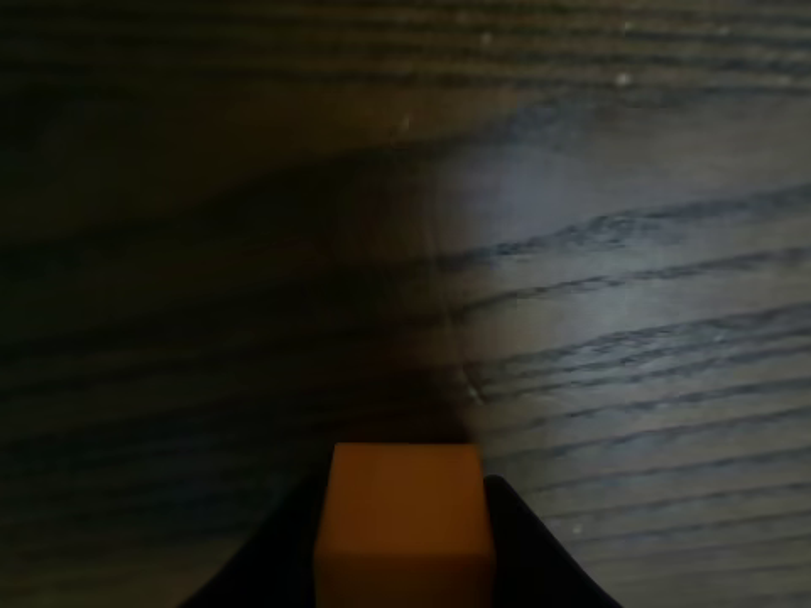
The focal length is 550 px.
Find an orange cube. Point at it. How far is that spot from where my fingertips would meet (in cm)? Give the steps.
Where the fingertips would meet: at (398, 508), depth ≈ 9.6 cm
Orange cube: at (402, 546), depth ≈ 7.5 cm
Ahead = object depth - fingertip depth = 7.5 - 9.6 = -2.1 cm
Right of the fingertips ≈ 0.1 cm
Down from the fingertips ≈ -0.3 cm
Total distance = √(ahead² + right² + down²) = √((-2.1)² + 0.1² + (-0.3)²) = 2.1 cm
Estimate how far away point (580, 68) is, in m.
0.081
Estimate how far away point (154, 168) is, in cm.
8.2
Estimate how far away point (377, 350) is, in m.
0.094
